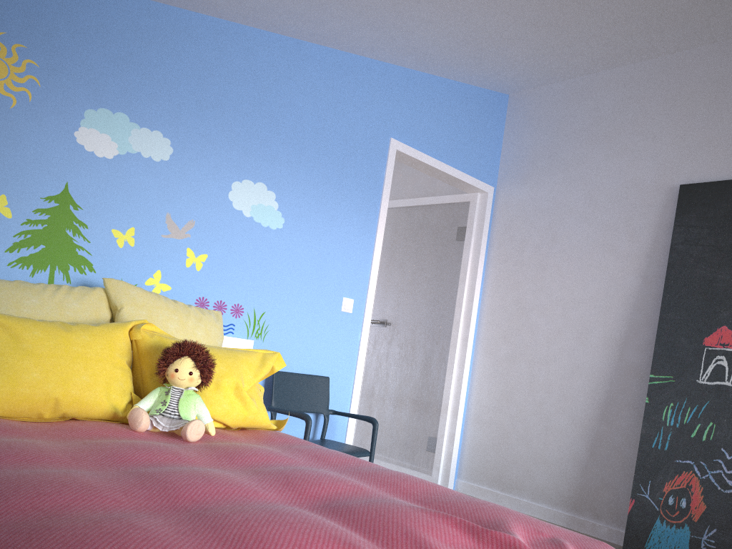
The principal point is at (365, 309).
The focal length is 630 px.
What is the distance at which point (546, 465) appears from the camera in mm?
3871

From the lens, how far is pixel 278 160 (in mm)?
3273

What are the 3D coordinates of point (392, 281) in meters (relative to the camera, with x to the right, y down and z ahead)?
(0.21, -0.22, 4.90)

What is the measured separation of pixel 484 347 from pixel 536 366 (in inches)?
17.2

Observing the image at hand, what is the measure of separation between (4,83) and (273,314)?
5.05 feet

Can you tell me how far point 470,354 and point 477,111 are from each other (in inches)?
65.8

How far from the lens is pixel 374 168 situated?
372 centimetres

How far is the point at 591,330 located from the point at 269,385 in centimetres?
194

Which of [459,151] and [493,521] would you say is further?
[459,151]

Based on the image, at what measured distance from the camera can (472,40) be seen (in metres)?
3.40

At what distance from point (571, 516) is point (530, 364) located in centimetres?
95

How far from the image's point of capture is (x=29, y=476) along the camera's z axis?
4.17 ft

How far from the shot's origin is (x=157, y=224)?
2.86 m

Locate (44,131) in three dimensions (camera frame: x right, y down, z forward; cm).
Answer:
(-128, -71, 253)

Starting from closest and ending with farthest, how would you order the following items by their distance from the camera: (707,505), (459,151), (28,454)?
(28,454), (707,505), (459,151)

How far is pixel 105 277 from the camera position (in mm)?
2714

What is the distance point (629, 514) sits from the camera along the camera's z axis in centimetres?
326

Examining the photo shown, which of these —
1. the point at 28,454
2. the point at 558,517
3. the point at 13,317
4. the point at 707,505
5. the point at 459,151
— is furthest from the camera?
the point at 459,151

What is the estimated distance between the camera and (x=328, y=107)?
3474 mm

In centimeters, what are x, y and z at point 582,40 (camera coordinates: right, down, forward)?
(117, -146, 344)

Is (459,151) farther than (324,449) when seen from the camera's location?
Yes

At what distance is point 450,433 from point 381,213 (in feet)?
5.28
